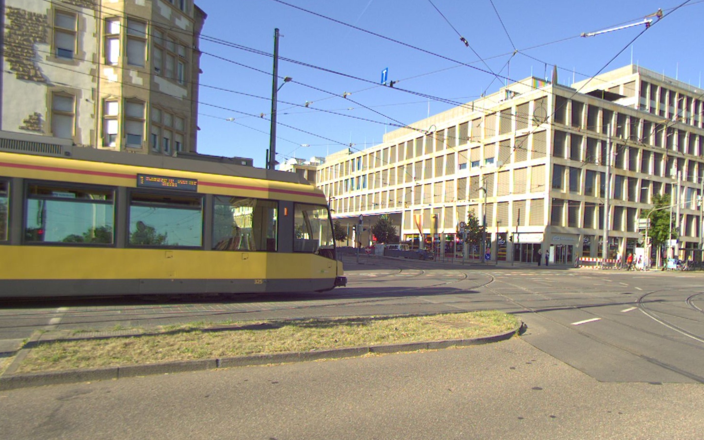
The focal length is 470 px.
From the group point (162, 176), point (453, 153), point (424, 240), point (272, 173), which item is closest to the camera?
point (162, 176)

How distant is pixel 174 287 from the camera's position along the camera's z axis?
1106 cm

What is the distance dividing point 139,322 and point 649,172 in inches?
2686

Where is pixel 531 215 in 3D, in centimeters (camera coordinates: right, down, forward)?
(2085, -51, 5364)

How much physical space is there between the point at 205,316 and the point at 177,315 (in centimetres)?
53

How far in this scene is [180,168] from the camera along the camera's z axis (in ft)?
37.3

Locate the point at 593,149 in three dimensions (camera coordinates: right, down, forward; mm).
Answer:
(29127, -8204, 55740)

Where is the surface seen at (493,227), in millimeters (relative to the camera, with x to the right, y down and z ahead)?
(17930, 897, 58779)

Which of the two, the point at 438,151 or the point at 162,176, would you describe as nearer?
the point at 162,176

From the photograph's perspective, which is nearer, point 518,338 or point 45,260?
point 518,338

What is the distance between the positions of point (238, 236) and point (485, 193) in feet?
168

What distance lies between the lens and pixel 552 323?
9.00m

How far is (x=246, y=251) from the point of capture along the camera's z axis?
11.8 metres

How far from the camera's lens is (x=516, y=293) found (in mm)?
15066

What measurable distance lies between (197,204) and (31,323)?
4.19 metres

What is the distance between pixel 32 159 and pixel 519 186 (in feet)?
172

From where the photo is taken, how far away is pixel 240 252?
38.5 feet

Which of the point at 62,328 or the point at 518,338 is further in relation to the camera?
the point at 518,338

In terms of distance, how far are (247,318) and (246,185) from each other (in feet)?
15.0

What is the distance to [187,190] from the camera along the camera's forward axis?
11307mm

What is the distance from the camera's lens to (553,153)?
52307 mm

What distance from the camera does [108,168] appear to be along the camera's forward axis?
34.9 ft

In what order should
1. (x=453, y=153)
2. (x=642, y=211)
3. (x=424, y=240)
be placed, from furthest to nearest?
1. (x=424, y=240)
2. (x=453, y=153)
3. (x=642, y=211)
